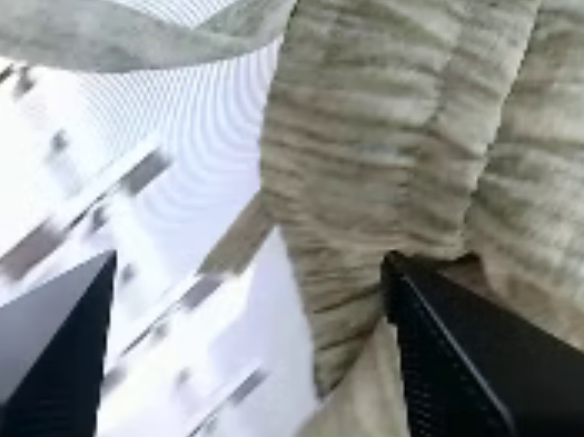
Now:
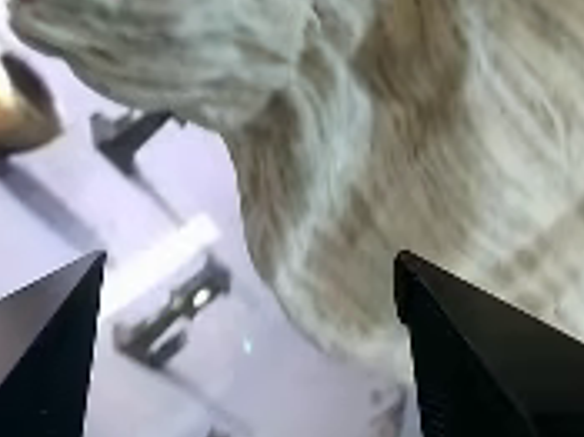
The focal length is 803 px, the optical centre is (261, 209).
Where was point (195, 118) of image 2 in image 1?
moved
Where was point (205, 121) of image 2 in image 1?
moved
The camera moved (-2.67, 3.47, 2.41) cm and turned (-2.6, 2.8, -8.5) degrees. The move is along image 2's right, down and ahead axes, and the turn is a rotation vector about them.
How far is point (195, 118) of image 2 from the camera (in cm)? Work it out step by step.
In image 1: it moved, so can't triangulate
Depth by eye ~ 18.5 cm
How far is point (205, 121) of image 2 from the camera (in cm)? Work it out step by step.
In image 1: it moved, so can't triangulate
Depth by eye ~ 18.8 cm
